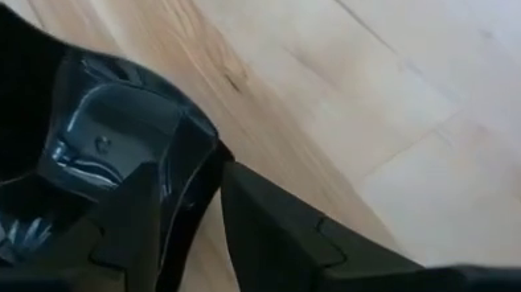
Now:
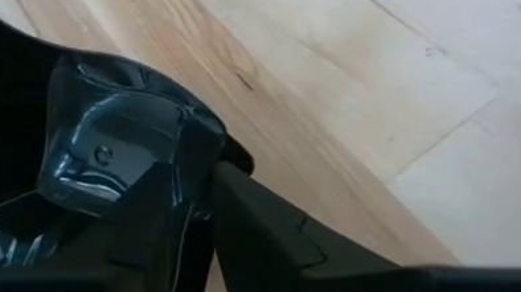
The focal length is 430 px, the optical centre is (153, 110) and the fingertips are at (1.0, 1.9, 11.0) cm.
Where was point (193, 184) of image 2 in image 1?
[183, 177]
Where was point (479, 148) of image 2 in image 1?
[440, 158]
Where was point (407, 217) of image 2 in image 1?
[371, 216]
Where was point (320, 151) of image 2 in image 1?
[297, 151]
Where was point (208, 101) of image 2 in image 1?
[198, 98]
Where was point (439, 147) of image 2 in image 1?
[405, 154]
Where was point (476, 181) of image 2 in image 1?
[434, 187]
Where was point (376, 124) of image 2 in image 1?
[349, 130]
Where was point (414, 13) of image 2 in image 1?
[391, 31]
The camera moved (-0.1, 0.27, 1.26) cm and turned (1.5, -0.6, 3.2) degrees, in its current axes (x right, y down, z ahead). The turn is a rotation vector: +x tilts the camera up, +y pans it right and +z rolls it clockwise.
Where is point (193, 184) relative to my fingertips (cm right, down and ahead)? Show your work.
Same point in image 1: (183, 177)
Lens distortion: small
Without the rotation = (183, 177) rotated by (-1.5, 0.6, -3.2) degrees = (192, 187)
Parallax in y = 187 − 184 = 3 px, too small to triangulate
Depth by eye ≈ 11.1 cm
Right of the camera = (x − centre x) × depth ÷ focal length = (193 − 153) × 11.1 ÷ 430 = 1.0 cm
Down from the camera = (y − centre y) × depth ÷ focal length = (184 − 110) × 11.1 ÷ 430 = 1.9 cm
From the fingertips = (right, down, depth) − fingertips = (1.0, 1.9, 11.1) − (1.0, 1.9, 11.0) = (0.0, 0.0, 0.1) cm
Between the fingers? yes
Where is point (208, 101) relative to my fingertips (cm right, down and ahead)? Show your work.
Same point in image 1: (198, 98)
Lens distortion: small
Without the rotation = (198, 98) rotated by (-1.5, 0.6, -3.2) degrees = (202, 107)
Parallax in x = 202 − 208 = -6 px, too small to triangulate
Depth by eye ≈ 17.6 cm
Right of the camera = (x − centre x) × depth ÷ focal length = (208 − 153) × 17.6 ÷ 430 = 2.3 cm
Down from the camera = (y − centre y) × depth ÷ focal length = (101 − 110) × 17.6 ÷ 430 = -0.4 cm
From the fingertips = (right, down, depth) − fingertips = (2.3, -0.4, 17.6) − (1.0, 1.9, 11.0) = (1.3, -2.3, 6.6) cm
Between the fingers? no
